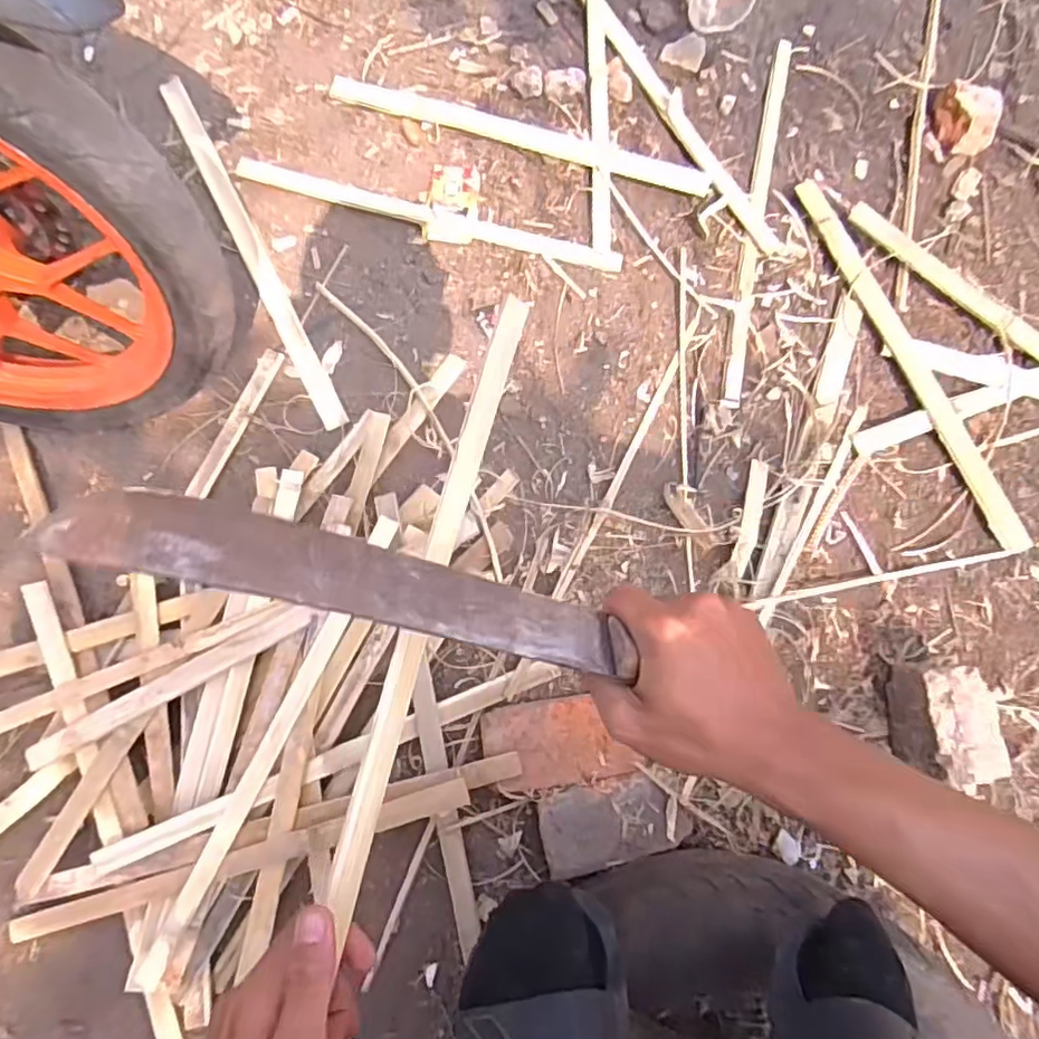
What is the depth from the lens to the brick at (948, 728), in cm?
69.9
